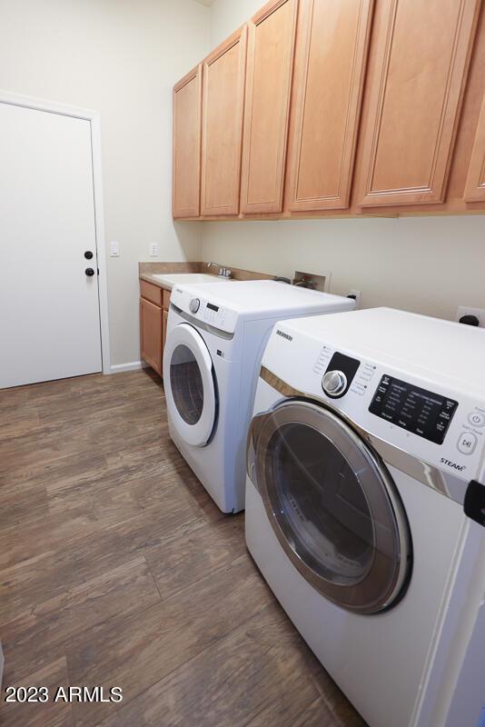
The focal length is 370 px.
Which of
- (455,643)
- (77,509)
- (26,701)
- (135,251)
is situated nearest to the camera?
(455,643)

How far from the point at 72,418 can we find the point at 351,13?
2494 millimetres

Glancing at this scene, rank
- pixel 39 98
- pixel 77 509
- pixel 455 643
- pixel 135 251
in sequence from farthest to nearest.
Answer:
pixel 135 251 → pixel 39 98 → pixel 77 509 → pixel 455 643

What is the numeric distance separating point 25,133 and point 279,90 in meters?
1.76

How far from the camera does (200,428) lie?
5.27ft

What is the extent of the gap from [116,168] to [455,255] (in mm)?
2491

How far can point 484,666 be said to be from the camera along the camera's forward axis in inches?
21.0

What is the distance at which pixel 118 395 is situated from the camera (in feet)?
9.21

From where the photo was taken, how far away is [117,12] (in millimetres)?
2527

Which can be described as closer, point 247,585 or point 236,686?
point 236,686

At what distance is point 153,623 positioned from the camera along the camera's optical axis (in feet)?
4.00

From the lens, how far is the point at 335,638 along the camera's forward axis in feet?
3.20

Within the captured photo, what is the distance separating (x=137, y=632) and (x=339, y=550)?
73 cm

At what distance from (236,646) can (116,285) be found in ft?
8.63

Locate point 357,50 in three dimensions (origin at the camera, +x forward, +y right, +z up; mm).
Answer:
(1357, 420, 1145)

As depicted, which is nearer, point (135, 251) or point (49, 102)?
point (49, 102)

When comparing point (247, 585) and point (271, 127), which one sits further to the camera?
point (271, 127)

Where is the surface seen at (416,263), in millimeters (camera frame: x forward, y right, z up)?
(1560, 731, 418)

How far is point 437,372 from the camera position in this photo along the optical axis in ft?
2.49

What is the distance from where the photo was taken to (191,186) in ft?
8.98

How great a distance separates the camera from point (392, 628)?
0.78m

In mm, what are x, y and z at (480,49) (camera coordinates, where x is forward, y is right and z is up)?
(1040, 666, 879)

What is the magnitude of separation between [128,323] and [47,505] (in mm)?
1802
